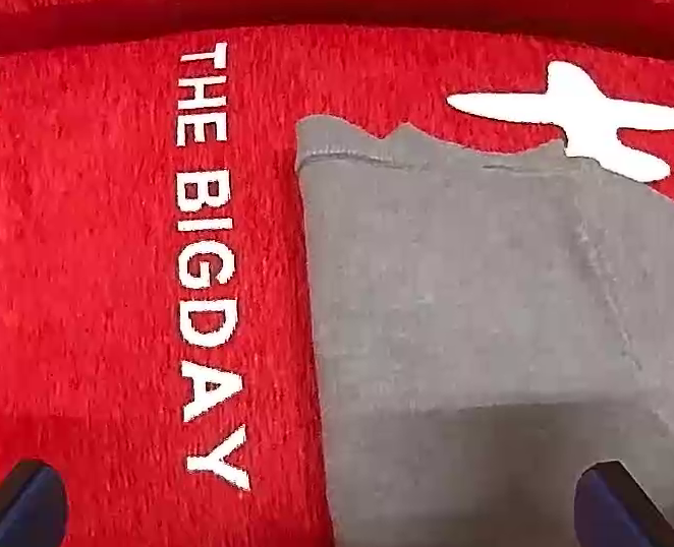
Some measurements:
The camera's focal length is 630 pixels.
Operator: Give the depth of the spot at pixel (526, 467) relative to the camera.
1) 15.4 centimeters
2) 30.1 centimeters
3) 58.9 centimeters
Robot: 2) 30.1 centimeters
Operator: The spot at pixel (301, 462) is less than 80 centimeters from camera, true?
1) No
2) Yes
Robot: 2) Yes
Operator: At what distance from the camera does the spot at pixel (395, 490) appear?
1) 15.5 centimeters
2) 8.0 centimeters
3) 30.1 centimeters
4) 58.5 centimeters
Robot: 3) 30.1 centimeters
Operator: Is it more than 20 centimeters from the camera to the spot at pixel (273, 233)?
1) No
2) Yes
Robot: 2) Yes
